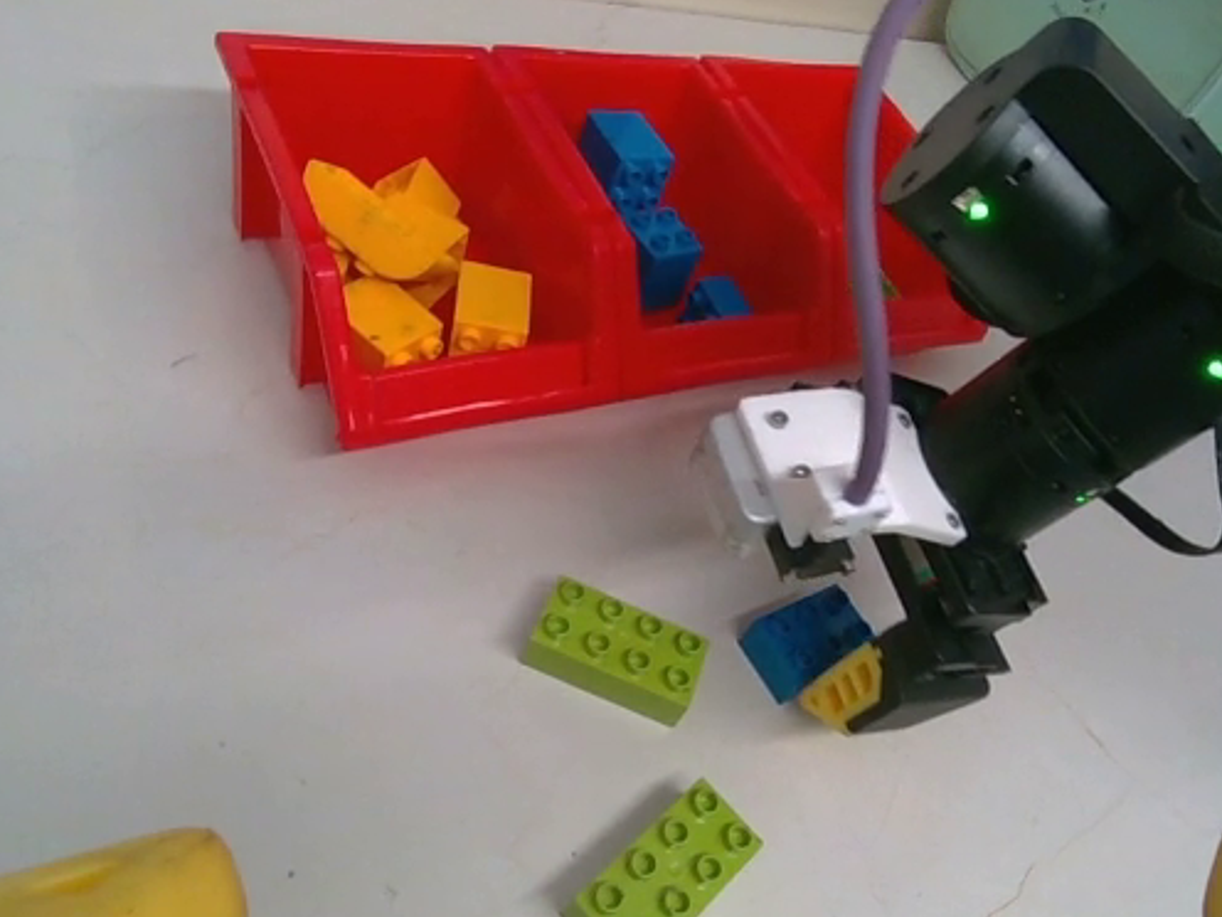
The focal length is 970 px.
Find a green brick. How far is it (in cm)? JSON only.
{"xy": [651, 893], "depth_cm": 31.0}
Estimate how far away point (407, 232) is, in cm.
41.8
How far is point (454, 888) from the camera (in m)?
0.309
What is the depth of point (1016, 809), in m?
0.403
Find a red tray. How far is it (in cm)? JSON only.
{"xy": [356, 104], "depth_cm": 43.3}
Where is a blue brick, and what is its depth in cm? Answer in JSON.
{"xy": [794, 642], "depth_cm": 39.1}
